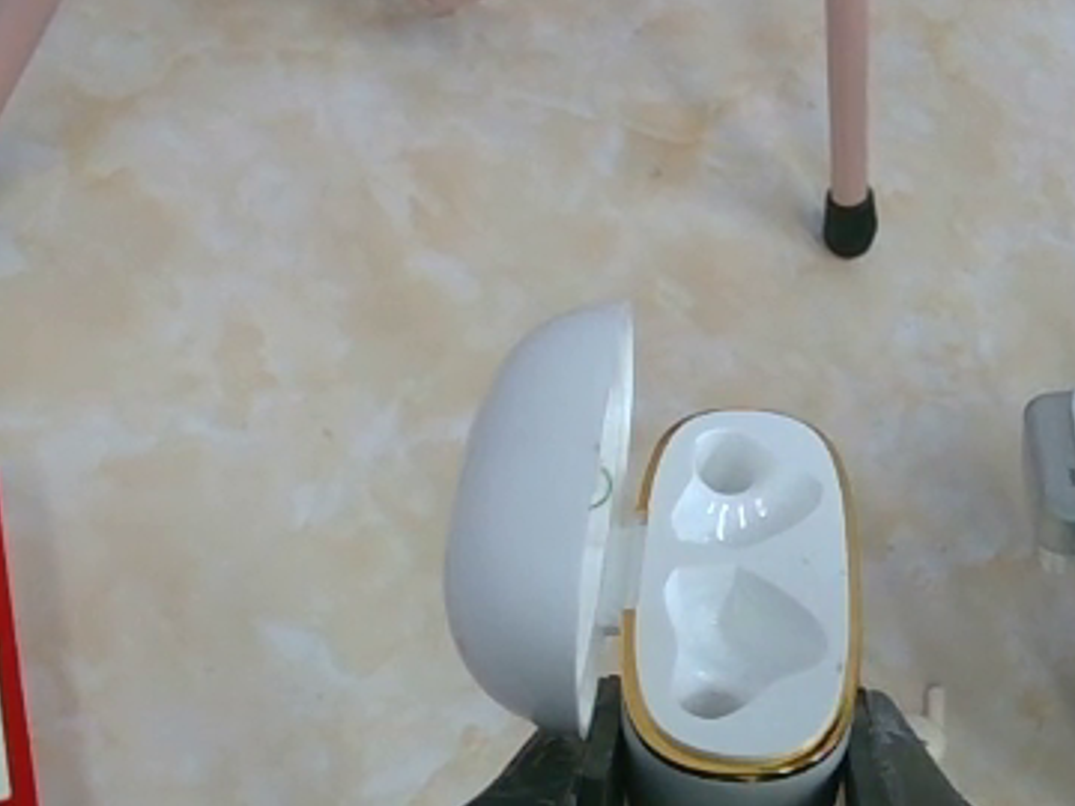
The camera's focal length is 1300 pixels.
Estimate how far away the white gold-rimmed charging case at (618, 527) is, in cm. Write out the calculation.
Physical span ≈ 4.8 cm
Opposite edges: (489, 396), (841, 753)
Span in the image = √((841 - 489)² + (753 - 396)²) = 501 px
Depth = focal length · physical span / span in the image = 1300 · 4.8 / 501 = 12.5 cm
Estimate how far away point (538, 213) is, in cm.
44.3
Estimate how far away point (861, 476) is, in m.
0.45
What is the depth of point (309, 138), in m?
0.42
